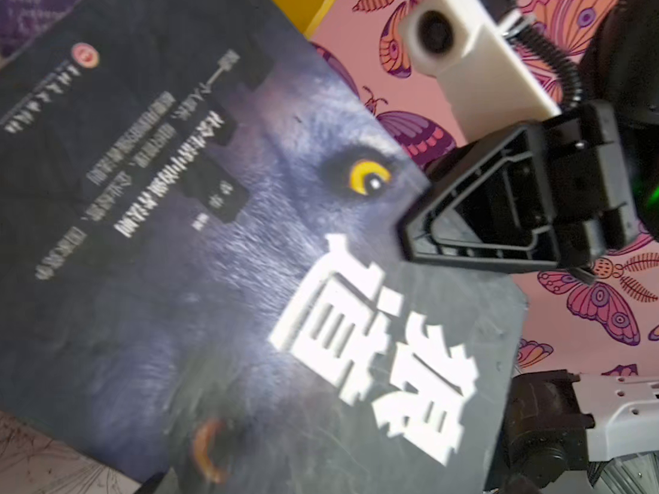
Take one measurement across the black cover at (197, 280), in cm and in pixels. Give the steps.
Real size ≈ 14.6 cm
Endpoints: (102, 460), (317, 55)
Size in pixels = sqrt((317 - 102)^2 + (460 - 55)^2) = 459 px
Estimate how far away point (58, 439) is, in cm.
10.1
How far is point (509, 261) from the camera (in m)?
0.187
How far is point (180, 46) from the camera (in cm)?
13.2
